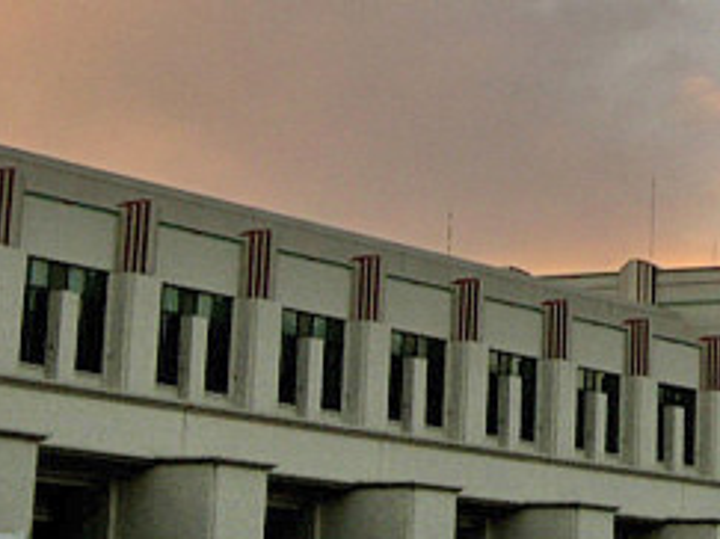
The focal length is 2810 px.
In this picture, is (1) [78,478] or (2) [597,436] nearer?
(1) [78,478]

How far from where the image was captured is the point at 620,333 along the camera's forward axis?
69705 millimetres

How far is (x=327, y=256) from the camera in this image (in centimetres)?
6018

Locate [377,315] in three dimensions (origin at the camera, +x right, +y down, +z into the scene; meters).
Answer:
(0.39, 0.99, 60.94)

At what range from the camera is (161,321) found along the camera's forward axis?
5662cm

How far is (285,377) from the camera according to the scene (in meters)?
59.4

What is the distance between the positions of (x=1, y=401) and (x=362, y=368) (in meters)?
10.4

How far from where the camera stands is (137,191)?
2231 inches

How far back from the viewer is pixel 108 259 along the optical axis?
2176 inches

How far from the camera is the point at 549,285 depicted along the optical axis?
2643 inches

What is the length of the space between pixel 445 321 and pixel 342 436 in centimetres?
484

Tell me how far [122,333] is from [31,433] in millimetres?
5257

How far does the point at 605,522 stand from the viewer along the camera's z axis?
64076mm

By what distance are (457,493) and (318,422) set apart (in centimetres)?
338

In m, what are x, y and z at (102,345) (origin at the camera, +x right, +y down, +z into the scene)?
(-4.97, 1.47, 55.31)

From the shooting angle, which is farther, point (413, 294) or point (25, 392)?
point (413, 294)

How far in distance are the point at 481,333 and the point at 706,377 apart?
33.9 feet

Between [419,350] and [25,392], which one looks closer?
[25,392]

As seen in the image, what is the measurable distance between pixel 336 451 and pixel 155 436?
18.0ft

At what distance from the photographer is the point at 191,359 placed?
56650 millimetres

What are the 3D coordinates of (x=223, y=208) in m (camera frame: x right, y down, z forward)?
(-2.78, -1.25, 58.29)
